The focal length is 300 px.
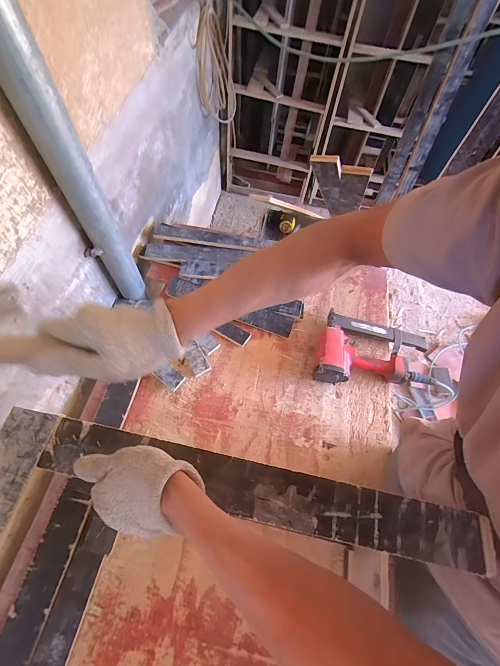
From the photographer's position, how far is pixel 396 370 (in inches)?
32.65

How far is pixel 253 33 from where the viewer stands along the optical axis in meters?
1.29

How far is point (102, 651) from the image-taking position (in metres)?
0.57

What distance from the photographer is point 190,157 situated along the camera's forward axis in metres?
1.36

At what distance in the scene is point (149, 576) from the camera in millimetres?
632

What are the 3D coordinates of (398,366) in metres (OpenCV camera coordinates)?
(0.404, 0.092, 0.828)

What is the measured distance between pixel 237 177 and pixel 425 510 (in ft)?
7.12

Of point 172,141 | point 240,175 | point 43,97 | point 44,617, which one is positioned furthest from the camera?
point 240,175

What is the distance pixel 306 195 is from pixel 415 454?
6.513ft

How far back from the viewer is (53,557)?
2.053 ft

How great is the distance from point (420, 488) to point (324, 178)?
69.1 cm

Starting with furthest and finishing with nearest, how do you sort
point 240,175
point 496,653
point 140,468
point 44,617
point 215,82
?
point 240,175
point 215,82
point 44,617
point 496,653
point 140,468

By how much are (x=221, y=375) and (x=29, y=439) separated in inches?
20.05

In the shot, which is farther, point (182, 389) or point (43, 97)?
point (182, 389)

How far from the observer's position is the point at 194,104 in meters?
1.28

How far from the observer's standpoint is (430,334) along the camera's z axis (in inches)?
69.18

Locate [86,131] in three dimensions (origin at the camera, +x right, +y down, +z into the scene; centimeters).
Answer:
(-36.5, -45.0, 67.9)

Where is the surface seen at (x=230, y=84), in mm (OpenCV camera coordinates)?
(-94, -1175, 1436)

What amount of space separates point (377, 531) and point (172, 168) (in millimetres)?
1288

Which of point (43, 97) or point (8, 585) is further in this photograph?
point (8, 585)

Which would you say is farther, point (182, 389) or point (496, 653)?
point (182, 389)

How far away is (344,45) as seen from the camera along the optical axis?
48.81 inches

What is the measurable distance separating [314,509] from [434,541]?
13.9 cm
